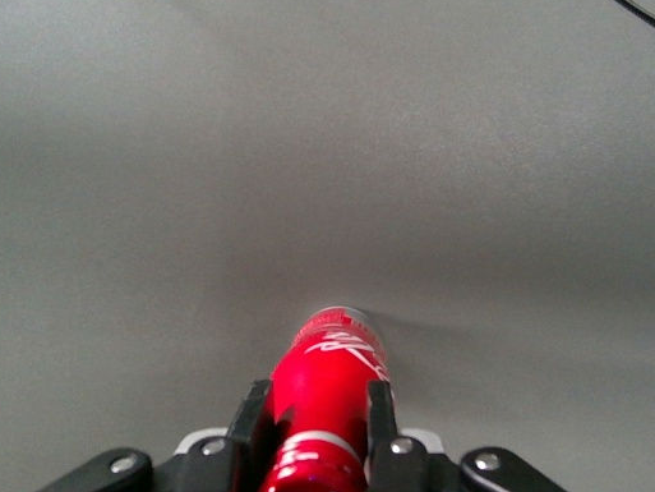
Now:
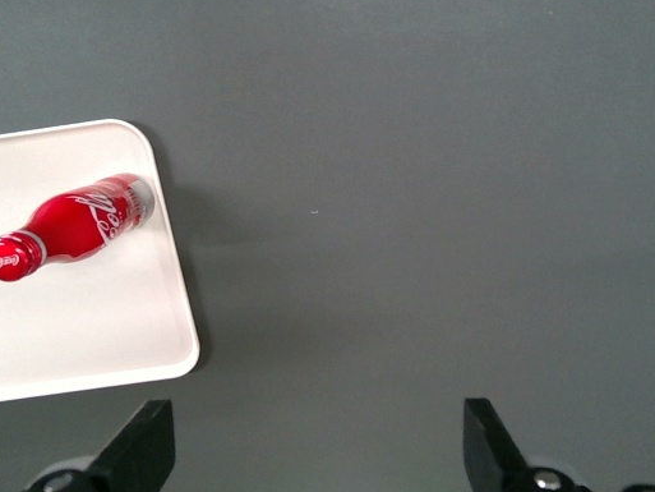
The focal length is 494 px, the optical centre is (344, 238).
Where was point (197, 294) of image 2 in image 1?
out of view
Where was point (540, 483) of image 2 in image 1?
on the gripper
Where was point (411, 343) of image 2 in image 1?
out of view
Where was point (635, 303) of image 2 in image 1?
out of view
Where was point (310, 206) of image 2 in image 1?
out of view
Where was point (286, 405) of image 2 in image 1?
out of view
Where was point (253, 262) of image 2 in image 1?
out of view
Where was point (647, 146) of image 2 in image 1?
out of view
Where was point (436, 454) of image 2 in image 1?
out of view
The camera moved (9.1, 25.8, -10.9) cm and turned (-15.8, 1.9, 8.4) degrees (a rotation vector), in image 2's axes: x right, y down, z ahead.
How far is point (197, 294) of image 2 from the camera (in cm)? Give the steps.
Same point in image 1: out of view, so can't triangulate
Depth ≈ 49.5 cm
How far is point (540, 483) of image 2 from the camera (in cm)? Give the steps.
Same point in image 1: it moves with the camera, so can't triangulate
Depth ≈ 9.2 cm
